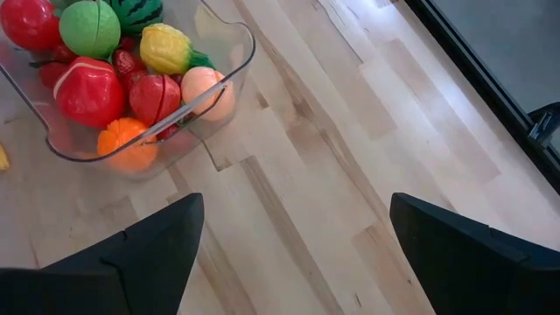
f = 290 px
Input: In the wrist view, how should the gripper be shifted to sit in line with the red strawberry at x=53, y=69, in cm? Tell me briefly.
Output: Just 22.7 centimetres left and 3.9 centimetres up.
Input: how far is the hand from the striped melon at the finger tips
In cm, please. Tell me briefly.
Output: 28.5 centimetres away.
Input: In the wrist camera image, what side-to-side and up-down translation aligns the tool tip with the produce at x=88, y=93, in cm? Tell me briefly.
Output: 17.7 centimetres left and 2.1 centimetres up, roughly.
Input: Does the lime-green fruit at x=90, y=25 lie on the left-hand or right-hand side of the gripper? Tell me briefly.
Output: Left!
Input: How much more forward travel do the fingers need to be level with the lime-green fruit at x=90, y=25, in cm? Tell me briefly.
Output: The lime-green fruit at x=90, y=25 is 18.7 centimetres ahead.
